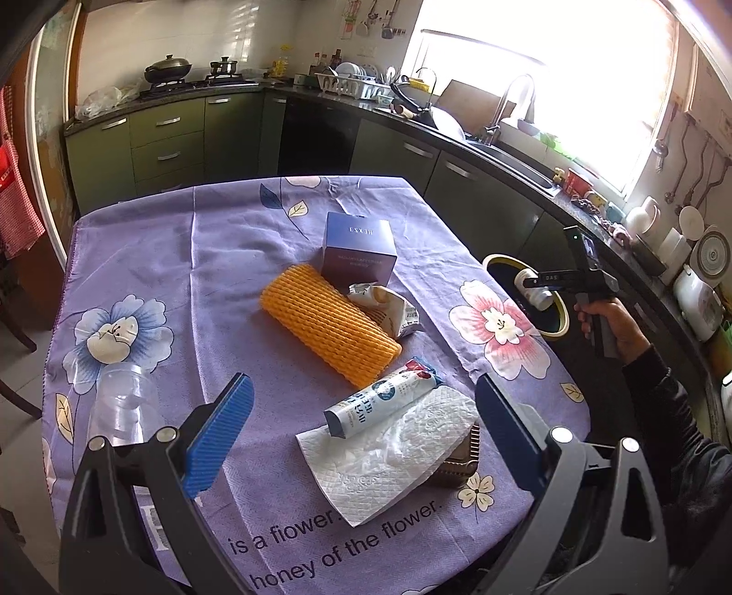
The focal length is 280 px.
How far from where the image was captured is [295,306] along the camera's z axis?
0.256 meters

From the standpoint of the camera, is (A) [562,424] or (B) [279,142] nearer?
(A) [562,424]

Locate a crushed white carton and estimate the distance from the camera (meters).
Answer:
(389, 311), 0.268 meters

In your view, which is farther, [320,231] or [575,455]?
[320,231]

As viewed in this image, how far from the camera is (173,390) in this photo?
190 millimetres

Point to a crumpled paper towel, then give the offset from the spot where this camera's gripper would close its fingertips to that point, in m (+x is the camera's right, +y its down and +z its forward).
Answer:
[389, 453], offset (0.019, 0.076, 0.049)

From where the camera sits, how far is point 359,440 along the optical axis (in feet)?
0.635

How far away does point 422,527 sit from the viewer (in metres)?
0.161

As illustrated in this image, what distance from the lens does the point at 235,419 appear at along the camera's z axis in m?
0.093

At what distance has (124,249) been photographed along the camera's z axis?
0.276 metres

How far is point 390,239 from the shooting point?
1.032 ft

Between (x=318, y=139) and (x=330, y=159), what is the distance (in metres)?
0.138

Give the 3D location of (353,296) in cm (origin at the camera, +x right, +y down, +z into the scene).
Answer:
(-0.9, -0.3, 27.5)

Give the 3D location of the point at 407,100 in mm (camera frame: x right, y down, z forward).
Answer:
(195, -880, 1011)

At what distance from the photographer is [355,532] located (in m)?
0.152

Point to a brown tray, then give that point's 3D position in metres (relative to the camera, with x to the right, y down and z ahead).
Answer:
(458, 462), at (0.072, 0.124, 0.180)

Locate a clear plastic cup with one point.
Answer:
[121, 408]

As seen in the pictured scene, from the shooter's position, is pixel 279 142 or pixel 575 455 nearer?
pixel 575 455

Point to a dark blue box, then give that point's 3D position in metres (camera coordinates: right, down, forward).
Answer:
(359,252), at (-0.004, -0.049, 0.289)

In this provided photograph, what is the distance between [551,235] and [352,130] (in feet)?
2.941

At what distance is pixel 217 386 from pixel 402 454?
0.156 m

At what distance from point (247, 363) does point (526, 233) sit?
85.4cm

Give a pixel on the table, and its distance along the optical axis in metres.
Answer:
(220,256), 0.308 metres
